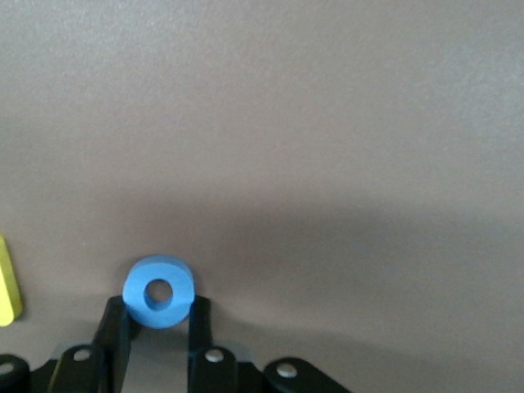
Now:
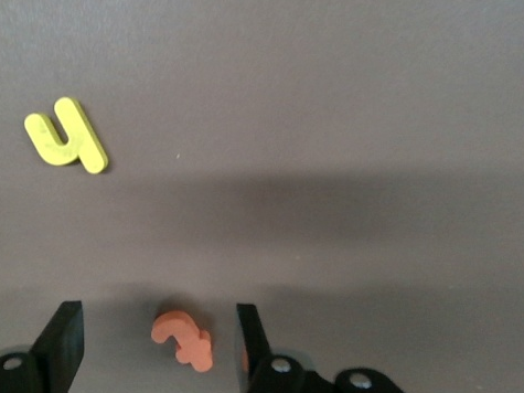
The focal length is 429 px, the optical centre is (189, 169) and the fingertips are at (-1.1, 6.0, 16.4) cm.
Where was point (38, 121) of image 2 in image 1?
out of view
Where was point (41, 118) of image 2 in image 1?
out of view
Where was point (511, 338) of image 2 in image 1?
out of view
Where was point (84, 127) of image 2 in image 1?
[0, 272]
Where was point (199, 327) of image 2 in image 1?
out of view
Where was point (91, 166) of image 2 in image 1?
out of view
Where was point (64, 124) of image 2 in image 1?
out of view
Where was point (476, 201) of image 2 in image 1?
out of view
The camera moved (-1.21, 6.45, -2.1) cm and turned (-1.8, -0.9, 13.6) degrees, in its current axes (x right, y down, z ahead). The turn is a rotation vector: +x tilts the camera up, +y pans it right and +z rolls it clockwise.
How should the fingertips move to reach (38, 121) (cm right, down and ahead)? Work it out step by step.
Same point in image 1: out of view, so can't triangulate
Estimated depth ≈ 17.5 cm
Right of the camera = (x − centre x) × depth ÷ focal length = (38 − 189) × 17.5 ÷ 429 = -6.2 cm
Down from the camera = (y − centre y) × depth ÷ focal length = (121 − 169) × 17.5 ÷ 429 = -2.0 cm
Offset = (right, down, depth) − fingertips = (-6.2, -2.0, 17.5) − (-1.1, 6.0, 16.4) = (-5.1, -8.0, 1.1) cm
Would the fingertips close on that exact spot? no
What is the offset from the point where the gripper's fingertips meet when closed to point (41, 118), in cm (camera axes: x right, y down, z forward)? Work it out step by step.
Same point in image 1: out of view, so can't triangulate
Estimated depth ≈ 17.5 cm
Right of the camera = (x − centre x) × depth ÷ focal length = (41 − 189) × 17.5 ÷ 429 = -6.0 cm
Down from the camera = (y − centre y) × depth ÷ focal length = (118 − 169) × 17.5 ÷ 429 = -2.1 cm
Offset = (right, down, depth) − fingertips = (-6.0, -2.1, 17.5) − (-1.1, 6.0, 16.4) = (-4.9, -8.1, 1.1) cm
Would the fingertips close on that exact spot? no
